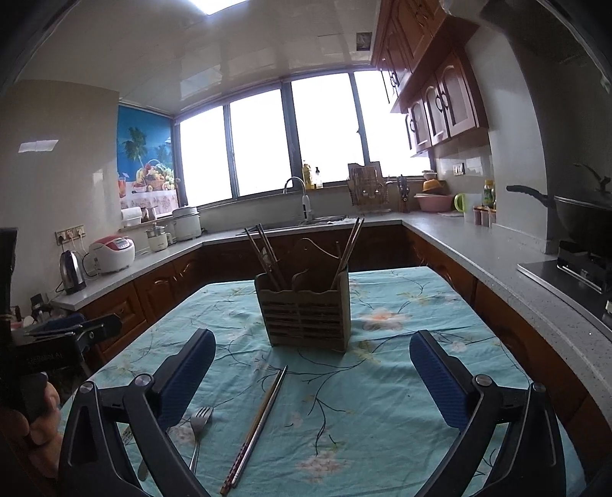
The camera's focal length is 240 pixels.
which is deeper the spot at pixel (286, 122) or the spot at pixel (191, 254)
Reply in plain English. The spot at pixel (286, 122), by depth.
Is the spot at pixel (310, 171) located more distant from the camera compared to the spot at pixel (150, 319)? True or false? True
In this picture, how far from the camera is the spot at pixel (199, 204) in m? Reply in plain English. 2.08 m, roughly.
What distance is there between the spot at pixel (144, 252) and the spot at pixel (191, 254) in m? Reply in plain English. 0.44 m or so.
